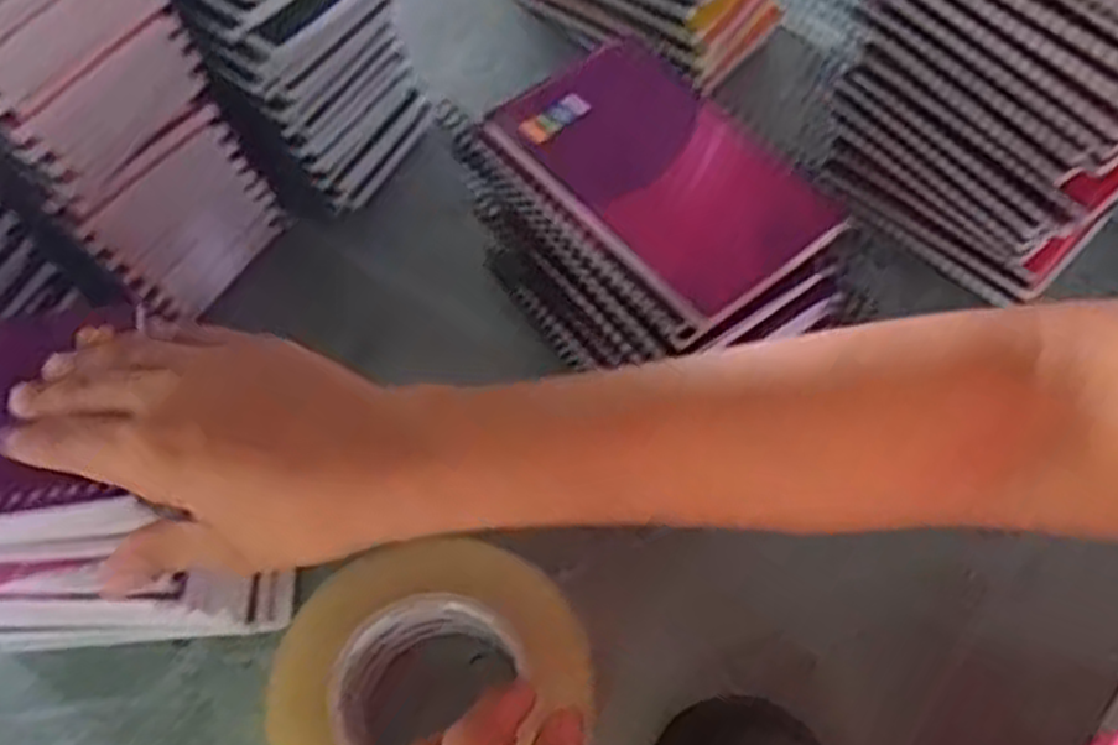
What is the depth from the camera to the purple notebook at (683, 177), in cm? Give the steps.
Edges: (563, 70), (775, 313)
Real size across the view ≈ 13.0 cm
Size in the image = √((775 - 563)² + (313 - 70)²) = 322 px
Focal length ≈ 980 px
Distance from the camera = focal length · real size / size in the image = 980 · 13.0 / 322 = 39.6 cm
